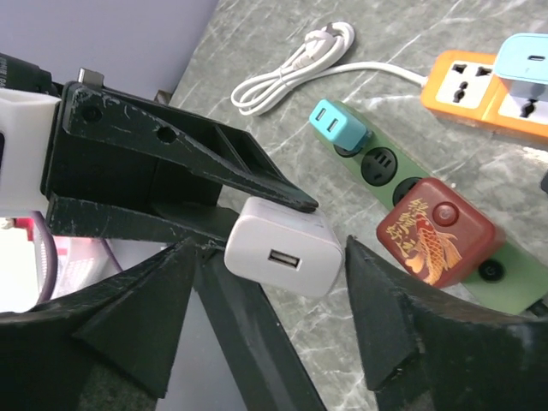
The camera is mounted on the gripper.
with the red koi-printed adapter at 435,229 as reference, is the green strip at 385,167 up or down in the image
up
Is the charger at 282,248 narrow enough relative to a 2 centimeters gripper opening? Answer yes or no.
no
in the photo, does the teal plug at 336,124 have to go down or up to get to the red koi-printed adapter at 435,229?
down
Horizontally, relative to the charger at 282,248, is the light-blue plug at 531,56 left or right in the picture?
right
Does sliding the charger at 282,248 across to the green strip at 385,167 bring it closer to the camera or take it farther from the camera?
farther
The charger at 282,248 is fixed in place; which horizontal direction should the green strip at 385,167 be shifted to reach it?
left
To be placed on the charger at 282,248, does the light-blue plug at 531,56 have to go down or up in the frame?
down
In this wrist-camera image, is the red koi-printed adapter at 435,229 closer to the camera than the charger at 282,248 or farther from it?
farther
